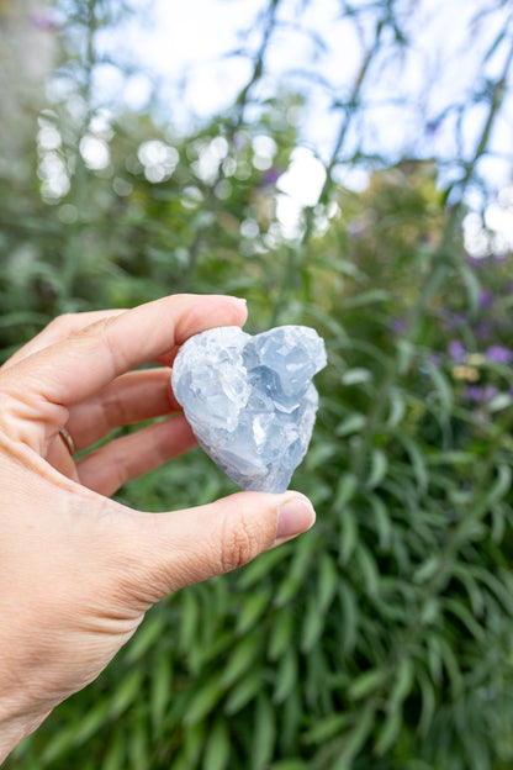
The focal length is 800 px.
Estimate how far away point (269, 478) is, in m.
0.258
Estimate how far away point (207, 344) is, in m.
0.251
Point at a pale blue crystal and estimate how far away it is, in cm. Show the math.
Position in the image: (252, 400)
Opposite edges: (237, 326), (268, 491)
Apparent size = sqrt((268 - 237)**2 + (491 - 326)**2) = 168 px
Physical size ~ 5.3 cm
Depth = focal length * physical size / apparent size = 800 * 5.3 / 168 = 25.2 cm
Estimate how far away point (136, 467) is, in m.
0.313
